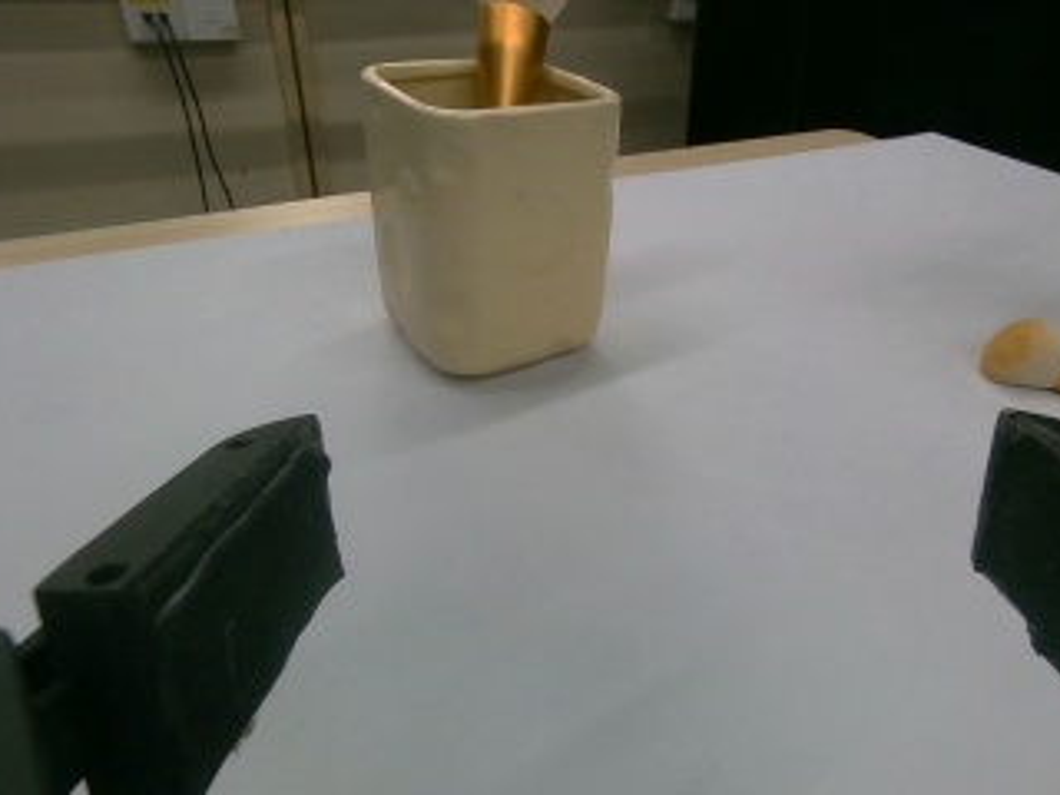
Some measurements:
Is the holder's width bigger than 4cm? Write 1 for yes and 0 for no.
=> 1
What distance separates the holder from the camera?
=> 25.4cm
